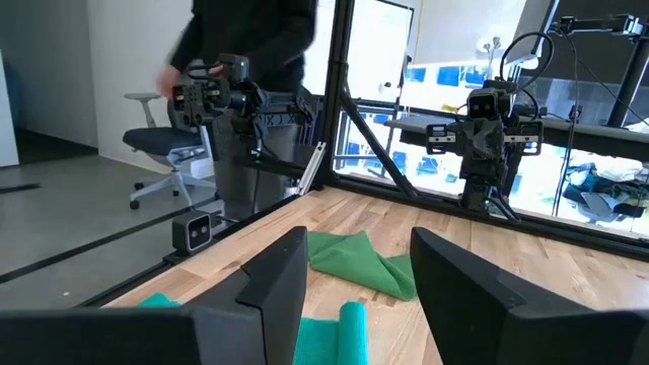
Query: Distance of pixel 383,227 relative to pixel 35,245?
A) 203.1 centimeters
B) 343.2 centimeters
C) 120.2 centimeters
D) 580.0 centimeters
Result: A)
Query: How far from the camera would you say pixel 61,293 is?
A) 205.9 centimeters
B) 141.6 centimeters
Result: B)
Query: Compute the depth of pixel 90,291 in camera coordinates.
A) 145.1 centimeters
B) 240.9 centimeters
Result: A)
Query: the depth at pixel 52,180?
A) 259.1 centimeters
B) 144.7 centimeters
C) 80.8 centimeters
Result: A)
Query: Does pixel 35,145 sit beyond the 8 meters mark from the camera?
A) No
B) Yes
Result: A)
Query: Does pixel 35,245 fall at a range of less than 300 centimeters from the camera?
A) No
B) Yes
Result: B)
